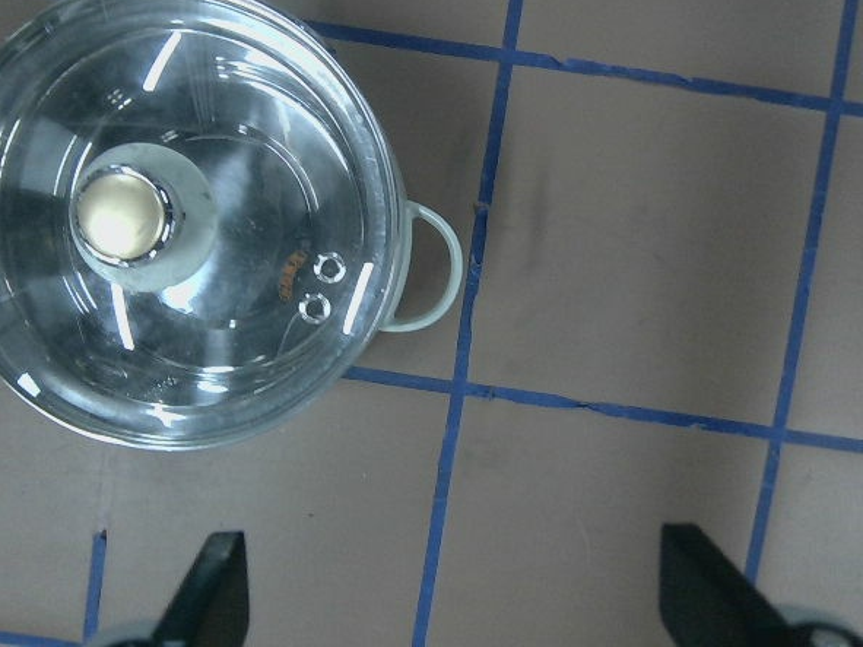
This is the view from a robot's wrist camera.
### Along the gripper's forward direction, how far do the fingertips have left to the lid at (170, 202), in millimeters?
~144 mm

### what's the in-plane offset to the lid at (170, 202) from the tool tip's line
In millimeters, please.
111 mm left, then 83 mm up

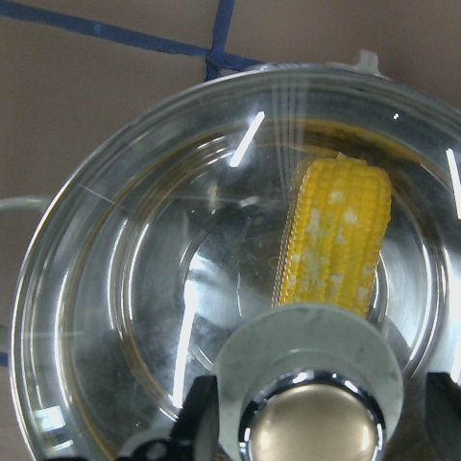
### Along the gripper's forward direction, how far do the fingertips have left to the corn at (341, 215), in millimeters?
~69 mm

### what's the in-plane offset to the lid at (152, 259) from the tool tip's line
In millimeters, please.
89 mm left, then 30 mm up

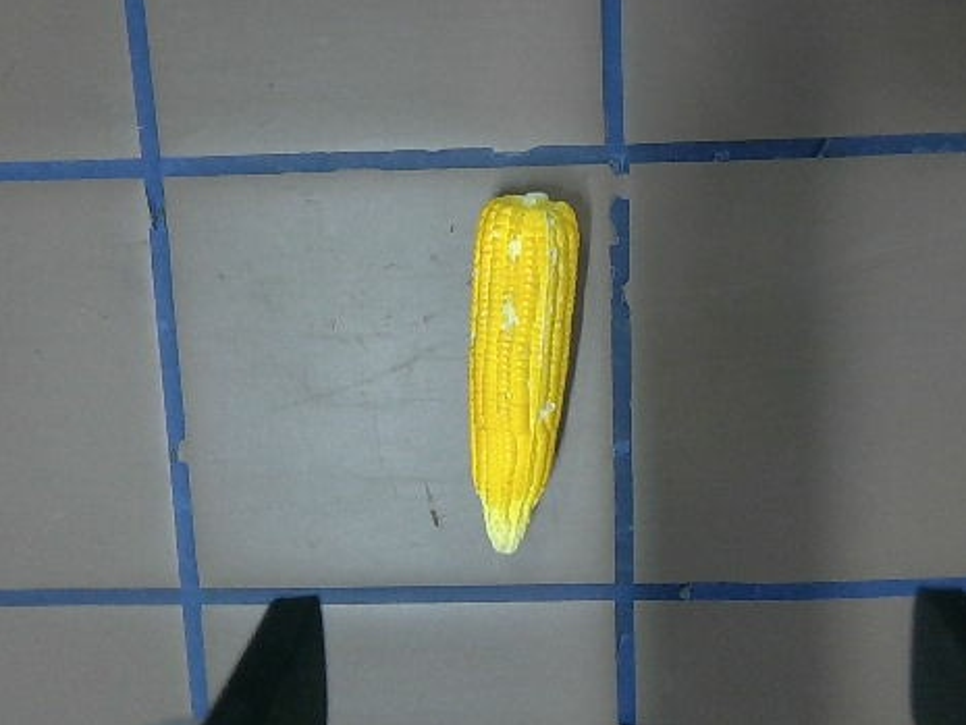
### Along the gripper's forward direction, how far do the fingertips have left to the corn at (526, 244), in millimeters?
~289 mm

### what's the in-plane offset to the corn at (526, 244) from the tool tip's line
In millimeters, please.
19 mm left, then 37 mm up

